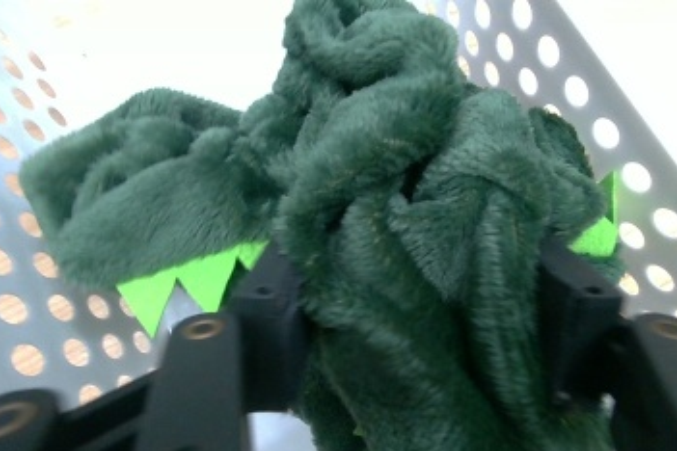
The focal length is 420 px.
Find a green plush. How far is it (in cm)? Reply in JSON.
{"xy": [388, 166], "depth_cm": 8.3}
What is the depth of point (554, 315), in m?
0.077
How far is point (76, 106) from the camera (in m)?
0.180
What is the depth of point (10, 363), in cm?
9.9
